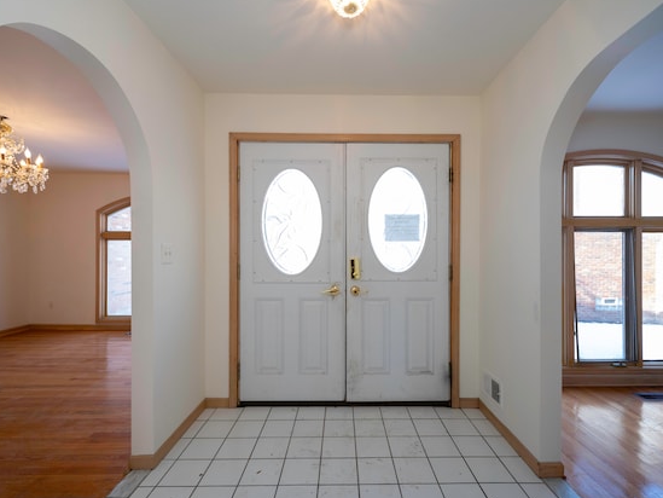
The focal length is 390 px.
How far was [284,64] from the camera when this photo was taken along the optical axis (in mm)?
2777

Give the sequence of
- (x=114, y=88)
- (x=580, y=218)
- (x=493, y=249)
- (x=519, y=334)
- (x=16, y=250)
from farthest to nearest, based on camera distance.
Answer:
(x=16, y=250)
(x=580, y=218)
(x=493, y=249)
(x=519, y=334)
(x=114, y=88)

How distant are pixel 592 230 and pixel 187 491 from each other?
424 cm

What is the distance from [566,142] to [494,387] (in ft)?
6.10

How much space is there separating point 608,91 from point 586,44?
1.75 m

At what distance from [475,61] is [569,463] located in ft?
9.07

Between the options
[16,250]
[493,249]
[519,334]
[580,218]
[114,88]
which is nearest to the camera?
[114,88]

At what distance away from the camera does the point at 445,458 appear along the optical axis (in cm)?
246

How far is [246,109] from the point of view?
3.30m

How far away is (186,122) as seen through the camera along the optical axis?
2933 millimetres

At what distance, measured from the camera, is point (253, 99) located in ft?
10.8

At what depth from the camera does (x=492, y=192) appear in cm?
301

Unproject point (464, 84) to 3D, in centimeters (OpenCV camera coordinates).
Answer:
(107, -132, 306)

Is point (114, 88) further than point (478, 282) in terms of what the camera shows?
No

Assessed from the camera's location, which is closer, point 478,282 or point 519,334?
point 519,334

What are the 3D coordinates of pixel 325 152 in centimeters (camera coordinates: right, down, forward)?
(-5, -82, 331)

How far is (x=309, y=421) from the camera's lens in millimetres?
3023

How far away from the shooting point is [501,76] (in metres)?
2.85

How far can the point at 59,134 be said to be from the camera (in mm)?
4590

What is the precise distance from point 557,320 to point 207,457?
236 centimetres

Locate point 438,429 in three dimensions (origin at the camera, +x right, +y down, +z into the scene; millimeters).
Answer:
(808, 1352, 2861)

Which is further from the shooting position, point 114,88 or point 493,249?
point 493,249

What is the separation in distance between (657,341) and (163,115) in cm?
507
